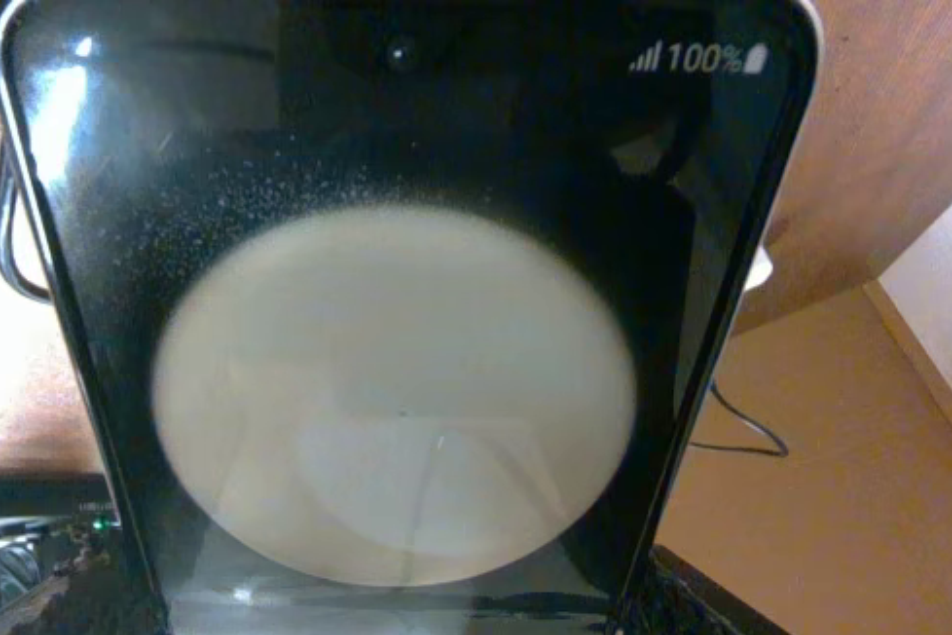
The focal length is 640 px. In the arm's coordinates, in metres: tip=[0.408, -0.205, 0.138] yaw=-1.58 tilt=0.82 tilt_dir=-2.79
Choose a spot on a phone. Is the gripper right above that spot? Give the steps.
Phone: at (400, 390)
Spot straight below the gripper: (393, 575)
Offset right in the picture ≈ 0.008 m
Offset up in the picture ≈ 0.032 m
Picture right, in the arm's axes = (cos(yaw), sin(yaw)) = (cos(-1.58), sin(-1.58)) = (-0.009, -1.000)
Picture up, in the arm's axes = (-sin(yaw), cos(yaw)) = (1.000, -0.009)
Move = offset right · picture right + offset up · picture up = 0.008 · (-0.009, -1.000) + 0.032 · (1.000, -0.009) = (0.032, -0.008) m
New position = tip + move = (0.408, -0.205) + (0.032, -0.008) = (0.440, -0.213) m
Length of the move = √(0.032² + (-0.008)²) = 0.033 m
Lined up (within 0.02 m)? 0.033 ≥ 0.02, so no
